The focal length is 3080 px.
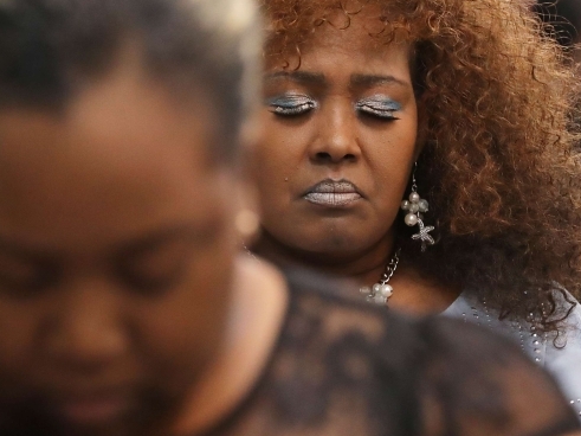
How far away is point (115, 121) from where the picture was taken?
6.24ft

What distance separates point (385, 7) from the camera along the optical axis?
14.3 ft

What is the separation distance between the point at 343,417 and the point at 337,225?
2150 mm

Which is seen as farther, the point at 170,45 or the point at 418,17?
the point at 418,17

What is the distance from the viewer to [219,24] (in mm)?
2022

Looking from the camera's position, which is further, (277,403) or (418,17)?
(418,17)

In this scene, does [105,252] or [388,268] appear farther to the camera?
[388,268]

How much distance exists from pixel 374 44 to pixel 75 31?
243cm

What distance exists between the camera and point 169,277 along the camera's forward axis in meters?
1.99

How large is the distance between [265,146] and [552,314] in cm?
52

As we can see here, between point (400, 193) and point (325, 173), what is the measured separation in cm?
20

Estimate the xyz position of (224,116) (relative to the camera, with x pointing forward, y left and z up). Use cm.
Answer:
(203, 4, 7)

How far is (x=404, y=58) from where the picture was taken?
4.39 m

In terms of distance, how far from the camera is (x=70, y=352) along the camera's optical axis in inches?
77.7

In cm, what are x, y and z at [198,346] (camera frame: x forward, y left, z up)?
(207, 6, -9)

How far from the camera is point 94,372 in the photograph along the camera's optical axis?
2.00m

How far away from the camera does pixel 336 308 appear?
2.26 meters

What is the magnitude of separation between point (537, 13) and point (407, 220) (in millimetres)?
841

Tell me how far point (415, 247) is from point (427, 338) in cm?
239

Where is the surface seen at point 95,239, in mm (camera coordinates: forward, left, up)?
(1917, 122, -14)

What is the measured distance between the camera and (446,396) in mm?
2173
